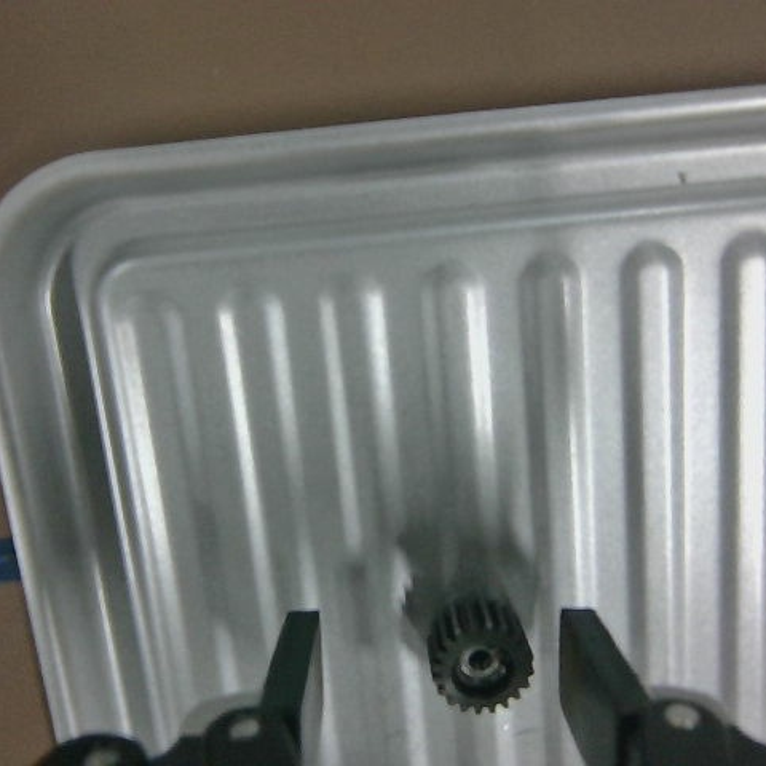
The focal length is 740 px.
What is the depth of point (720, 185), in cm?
14.8
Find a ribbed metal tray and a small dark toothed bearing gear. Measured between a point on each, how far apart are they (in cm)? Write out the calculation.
Ribbed metal tray: pixel (578, 335), depth ≈ 15.3 cm
Small dark toothed bearing gear: pixel (479, 650), depth ≈ 15.7 cm
Difference across the image ≈ 6.9 cm
Depth difference = 15.7 - 15.3 = 0.4 cm
Total distance = √(difference across the image² + depth difference²) = √(6.9² + 0.4²) = 6.9 cm
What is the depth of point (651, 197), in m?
0.148
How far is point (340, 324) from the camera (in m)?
0.152
